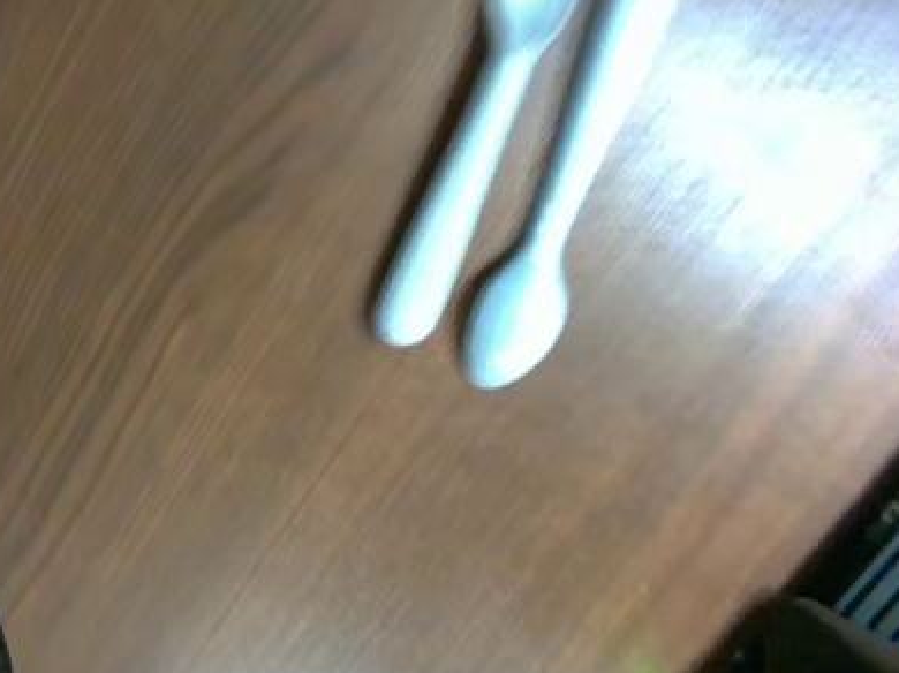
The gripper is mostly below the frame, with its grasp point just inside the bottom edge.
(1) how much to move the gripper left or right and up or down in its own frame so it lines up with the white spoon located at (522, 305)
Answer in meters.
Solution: Move the gripper 0.054 m to the right and 0.021 m down.
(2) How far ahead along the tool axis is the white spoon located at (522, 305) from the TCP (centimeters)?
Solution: About 18.5 cm along the axis.
